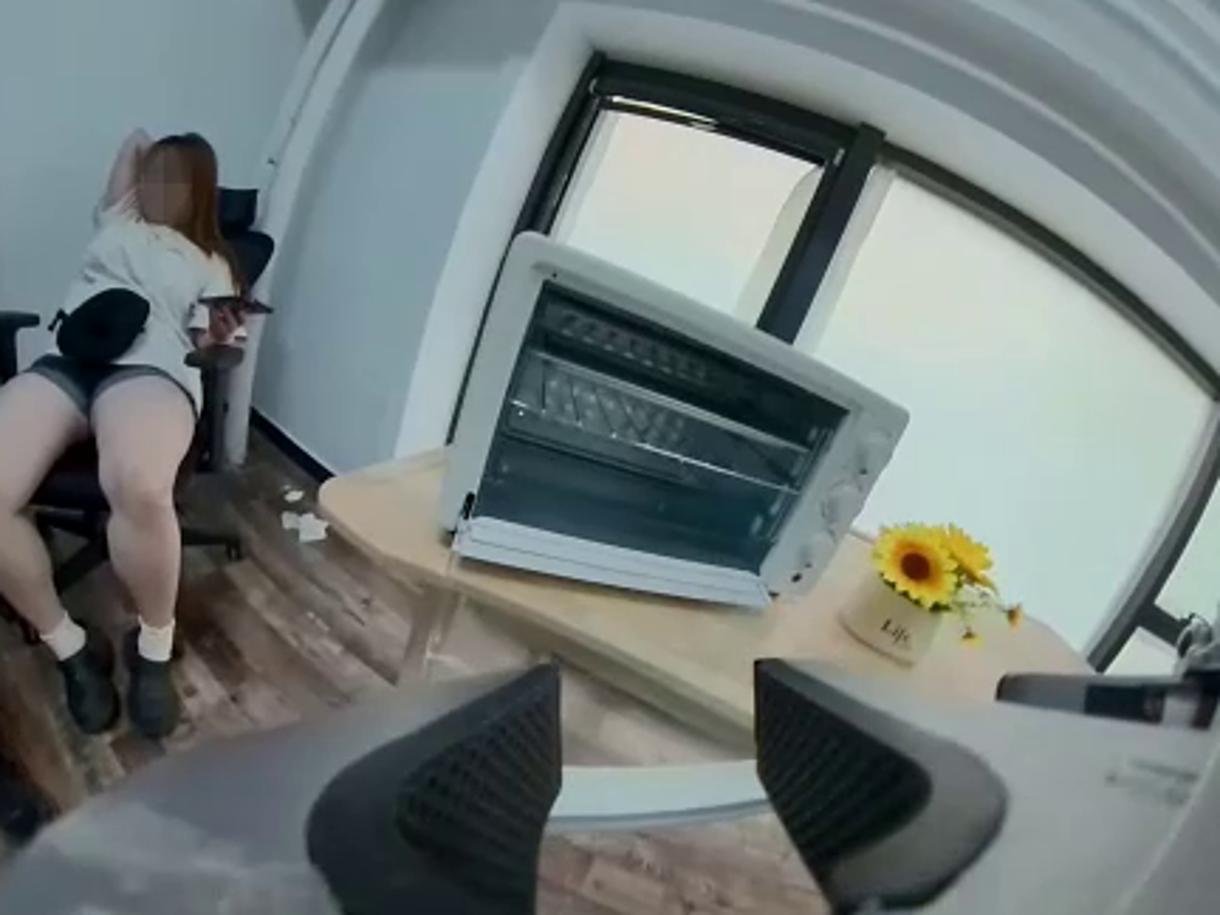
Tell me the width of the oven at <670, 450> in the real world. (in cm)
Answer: about 25.5 cm
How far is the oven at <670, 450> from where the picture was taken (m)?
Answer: about 0.390 m
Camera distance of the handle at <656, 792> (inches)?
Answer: about 8.3 in
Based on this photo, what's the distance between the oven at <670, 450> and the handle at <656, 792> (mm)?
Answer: about 269 mm
